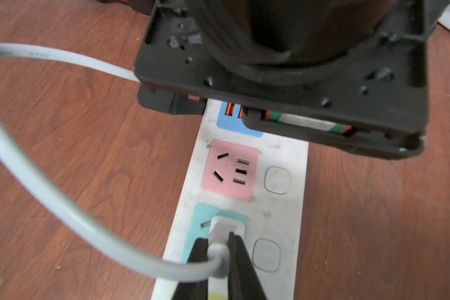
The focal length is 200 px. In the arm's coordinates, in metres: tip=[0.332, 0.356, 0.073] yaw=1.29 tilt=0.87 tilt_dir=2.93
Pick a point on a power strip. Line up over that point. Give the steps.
Power strip: pixel (268, 211)
Going straight down, the gripper lands at: (222, 251)
Offset right in the image ≈ 0.027 m
Offset up in the image ≈ 0.019 m
Image right, in the arm's axes = (cos(yaw), sin(yaw)) = (cos(1.29), sin(1.29)) = (0.277, 0.961)
Image up, in the arm's axes = (-sin(yaw), cos(yaw)) = (-0.961, 0.277)
Move = offset right × image right + offset up × image up = 0.027 × (0.277, 0.961) + 0.019 × (-0.961, 0.277) = (-0.011, 0.031) m
Target = tip + move = (0.332, 0.356) + (-0.011, 0.031) = (0.321, 0.387) m
Length of the move = √((-0.011)² + 0.031²) = 0.033 m
Already lined up (within 0.02 m)? 0.033 ≥ 0.02, so no
